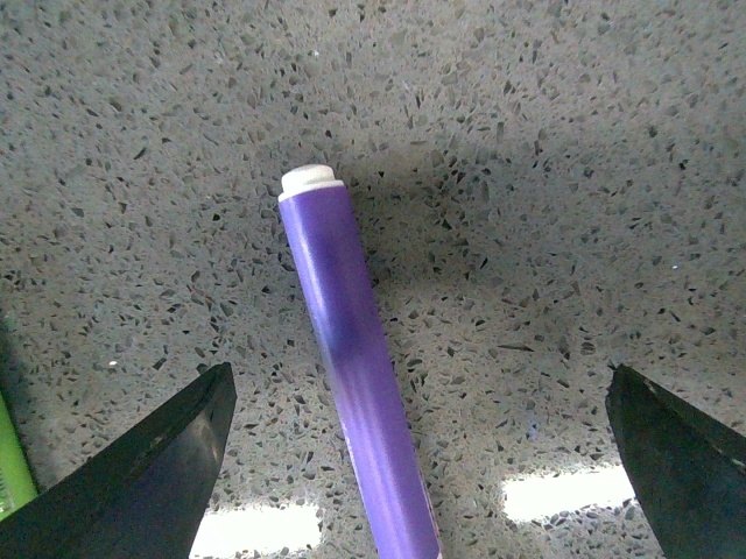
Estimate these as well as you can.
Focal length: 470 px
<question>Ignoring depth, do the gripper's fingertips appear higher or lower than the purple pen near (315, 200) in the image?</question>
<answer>In the image, the gripper's fingertips appear lower than the purple pen near (315, 200).</answer>
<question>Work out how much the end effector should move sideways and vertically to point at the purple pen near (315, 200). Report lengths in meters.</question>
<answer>0.021 m to the left and 0.036 m up in the gripper frame.</answer>
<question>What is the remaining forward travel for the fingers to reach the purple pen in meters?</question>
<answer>The purple pen: 0.016 m.</answer>
